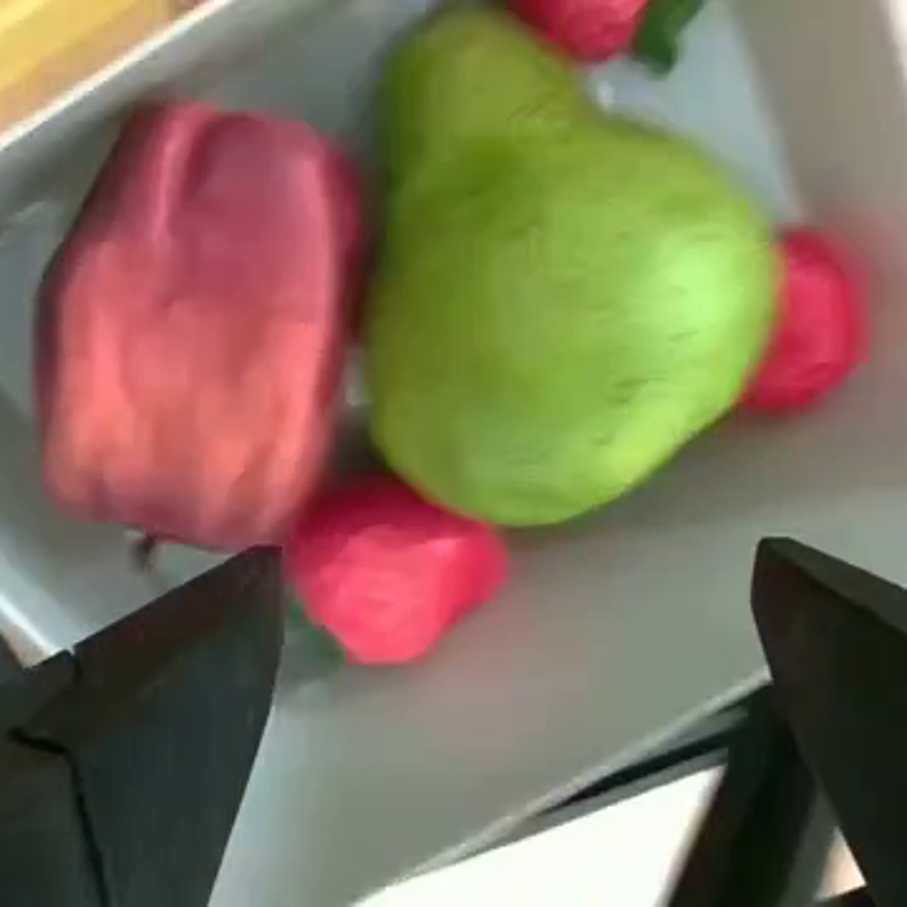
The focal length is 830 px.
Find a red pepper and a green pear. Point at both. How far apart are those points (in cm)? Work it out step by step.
Red pepper: at (187, 328), depth ≈ 12.8 cm
Green pear: at (558, 278), depth ≈ 12.8 cm
Difference across the image ≈ 5.8 cm
Depth difference = 12.8 - 12.8 = 0.0 cm
Distance = sqrt(difference across the image^2 + depth difference^2) = sqrt(5.8^2 + 0.0^2) = 5.8 cm
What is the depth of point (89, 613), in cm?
17.6
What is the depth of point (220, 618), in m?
0.08
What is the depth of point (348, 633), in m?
0.17
